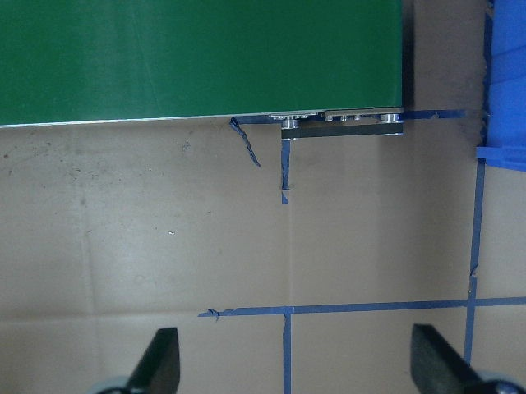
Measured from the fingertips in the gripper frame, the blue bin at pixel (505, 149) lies 24.4 centimetres to the right, 8.0 centimetres up and 25.8 centimetres forward.
